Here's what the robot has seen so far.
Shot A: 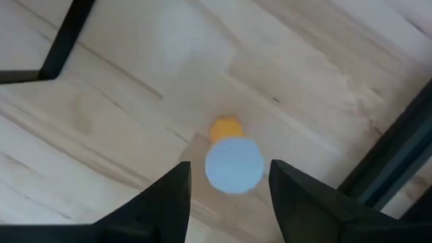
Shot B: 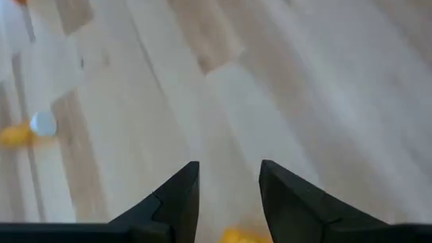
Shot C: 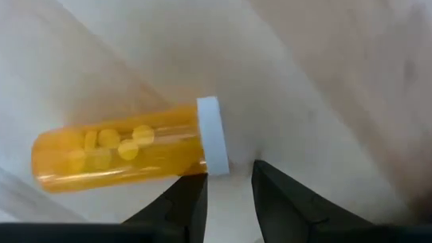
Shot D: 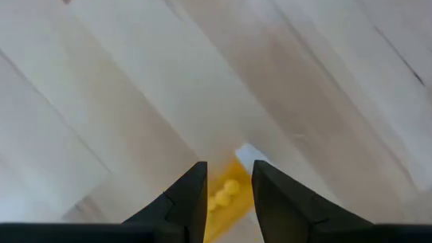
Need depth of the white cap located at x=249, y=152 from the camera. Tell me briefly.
It's 13.5 cm away.

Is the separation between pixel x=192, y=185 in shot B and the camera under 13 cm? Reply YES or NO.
YES.

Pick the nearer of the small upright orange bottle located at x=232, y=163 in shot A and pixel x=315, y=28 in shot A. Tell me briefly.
Pretty sure it's the small upright orange bottle located at x=232, y=163 in shot A.

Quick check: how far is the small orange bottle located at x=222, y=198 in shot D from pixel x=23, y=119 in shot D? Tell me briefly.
I get 11.7 cm.

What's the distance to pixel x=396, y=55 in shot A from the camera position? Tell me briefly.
16.4 cm, roughly.

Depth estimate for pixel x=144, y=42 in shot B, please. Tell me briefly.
Roughly 27.7 cm from the viewpoint.

